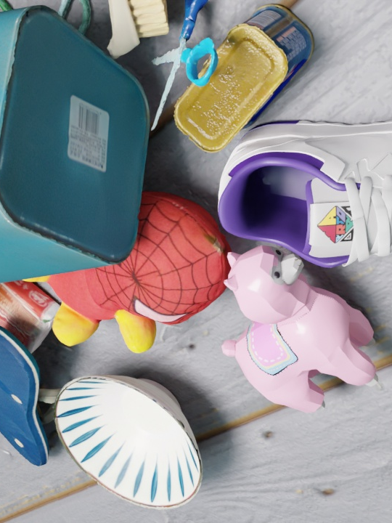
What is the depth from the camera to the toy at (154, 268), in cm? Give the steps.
Opposite edges: (55, 336), (212, 217)
Actual size across the view ≈ 17.9 cm
Apparent size = √((212 - 55)² + (336 - 217)²) = 197 px
Focal length ≈ 670 px
Distance from the camera = focal length · actual size / apparent size = 670 · 17.9 / 197 = 60.9 cm
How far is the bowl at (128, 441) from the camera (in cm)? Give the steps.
Opposite edges: (62, 441), (196, 441)
Actual size across the view ≈ 14.6 cm
Apparent size = 196 - 62 = 134 px
Distance from the camera = focal length · actual size / apparent size = 670 · 14.6 / 134 = 73.0 cm
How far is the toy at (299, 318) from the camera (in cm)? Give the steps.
Opposite edges: (228, 276), (375, 381)
Actual size across the view ≈ 14.8 cm
Apparent size = √((375 - 228)² + (381 - 276)²) = 181 px
Distance from the camera = focal length · actual size / apparent size = 670 · 14.8 / 181 = 54.8 cm
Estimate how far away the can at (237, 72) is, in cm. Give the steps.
Opposite edges: (295, 15), (187, 136)
Actual size across the view ≈ 11.8 cm
Apparent size = √((295 - 187)² + (136 - 15)²) = 162 px
Distance from the camera = focal length · actual size / apparent size = 670 · 11.8 / 162 = 48.8 cm
